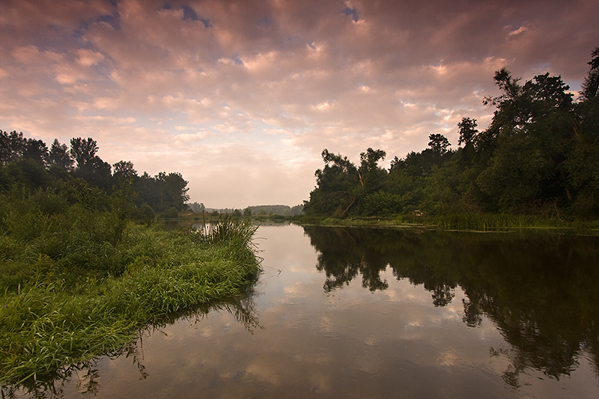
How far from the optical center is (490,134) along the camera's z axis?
1186 inches

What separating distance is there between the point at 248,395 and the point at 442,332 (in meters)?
3.23

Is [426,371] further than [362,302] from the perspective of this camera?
No

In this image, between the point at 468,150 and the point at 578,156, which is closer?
the point at 578,156

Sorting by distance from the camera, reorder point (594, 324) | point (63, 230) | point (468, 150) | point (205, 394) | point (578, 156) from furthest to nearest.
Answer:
1. point (468, 150)
2. point (578, 156)
3. point (63, 230)
4. point (594, 324)
5. point (205, 394)

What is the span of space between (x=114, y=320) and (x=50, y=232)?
514 centimetres

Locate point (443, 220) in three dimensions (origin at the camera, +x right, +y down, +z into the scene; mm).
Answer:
(12366, 1799, 24391)

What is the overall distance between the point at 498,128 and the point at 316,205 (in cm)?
3092

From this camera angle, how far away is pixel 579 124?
2295cm

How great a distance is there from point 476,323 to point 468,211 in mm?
25173

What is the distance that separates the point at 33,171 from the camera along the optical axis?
115 feet

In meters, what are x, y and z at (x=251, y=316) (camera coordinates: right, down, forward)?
(-0.91, 2.24, 5.45)

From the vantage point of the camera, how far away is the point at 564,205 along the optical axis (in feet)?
76.9

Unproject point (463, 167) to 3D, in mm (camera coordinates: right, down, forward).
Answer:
(21922, -4314, 38094)

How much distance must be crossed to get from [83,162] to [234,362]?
82.9m

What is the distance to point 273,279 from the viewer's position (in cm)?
838

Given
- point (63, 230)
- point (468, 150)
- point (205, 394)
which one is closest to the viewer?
point (205, 394)

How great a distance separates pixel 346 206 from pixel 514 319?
40.1m

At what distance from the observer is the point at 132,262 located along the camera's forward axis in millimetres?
7066

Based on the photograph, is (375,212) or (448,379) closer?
(448,379)

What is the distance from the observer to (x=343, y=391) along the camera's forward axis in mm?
3023

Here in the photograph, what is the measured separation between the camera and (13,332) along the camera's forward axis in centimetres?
374

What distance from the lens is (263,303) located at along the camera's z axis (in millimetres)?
6180
